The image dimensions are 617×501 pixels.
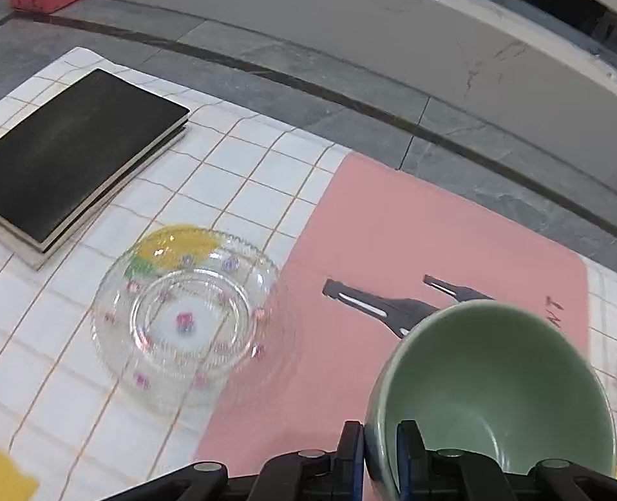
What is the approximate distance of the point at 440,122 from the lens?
51.79 inches

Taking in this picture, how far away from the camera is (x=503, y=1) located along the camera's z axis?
1323mm

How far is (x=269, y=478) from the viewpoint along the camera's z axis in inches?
3.44

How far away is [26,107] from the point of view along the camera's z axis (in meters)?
0.465

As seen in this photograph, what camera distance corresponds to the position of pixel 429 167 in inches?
46.16

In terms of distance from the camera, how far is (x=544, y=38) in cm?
124.1

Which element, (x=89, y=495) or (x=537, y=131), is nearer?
(x=89, y=495)

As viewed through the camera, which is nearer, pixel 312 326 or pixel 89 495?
pixel 89 495

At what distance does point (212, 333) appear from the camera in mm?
340

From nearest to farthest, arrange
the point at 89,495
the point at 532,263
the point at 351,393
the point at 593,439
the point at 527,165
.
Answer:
the point at 593,439 → the point at 89,495 → the point at 351,393 → the point at 532,263 → the point at 527,165

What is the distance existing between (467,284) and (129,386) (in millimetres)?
295

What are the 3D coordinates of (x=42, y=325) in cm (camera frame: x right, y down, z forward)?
(-20.1, 4.8, 31.8)

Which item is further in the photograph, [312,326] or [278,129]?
[278,129]

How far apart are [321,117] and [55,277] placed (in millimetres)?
968

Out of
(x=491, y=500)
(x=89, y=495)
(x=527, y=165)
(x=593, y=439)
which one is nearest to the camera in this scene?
(x=491, y=500)

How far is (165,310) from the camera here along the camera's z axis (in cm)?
34.6

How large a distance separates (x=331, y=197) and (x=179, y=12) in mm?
1374

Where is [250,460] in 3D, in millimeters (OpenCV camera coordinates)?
(-41, 133, 288)

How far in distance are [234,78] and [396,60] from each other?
0.476m

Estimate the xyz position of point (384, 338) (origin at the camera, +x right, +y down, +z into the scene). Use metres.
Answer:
(0.058, 0.068, 0.363)

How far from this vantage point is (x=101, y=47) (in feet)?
4.239

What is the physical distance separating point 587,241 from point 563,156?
34.8 cm

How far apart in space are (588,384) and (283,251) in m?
0.279
